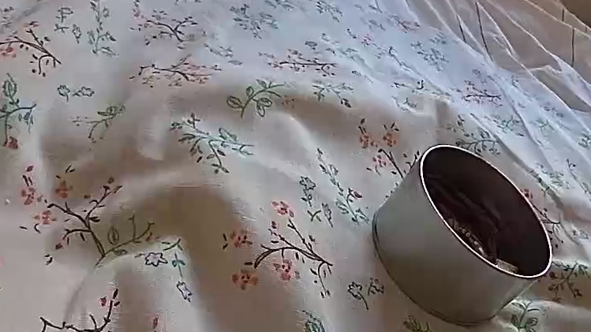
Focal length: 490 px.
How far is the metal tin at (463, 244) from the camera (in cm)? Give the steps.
Real size ≈ 8.9 cm
Edges: (406, 176), (510, 300)
Size in pixels = sqrt((510 - 406)^2 + (300 - 176)^2) = 162 px
Depth = focal length * real size / size in pixels = 490 * 8.9 / 162 = 26.9 cm
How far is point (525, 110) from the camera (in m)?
0.493
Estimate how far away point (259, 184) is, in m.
0.232
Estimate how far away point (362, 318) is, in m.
0.231
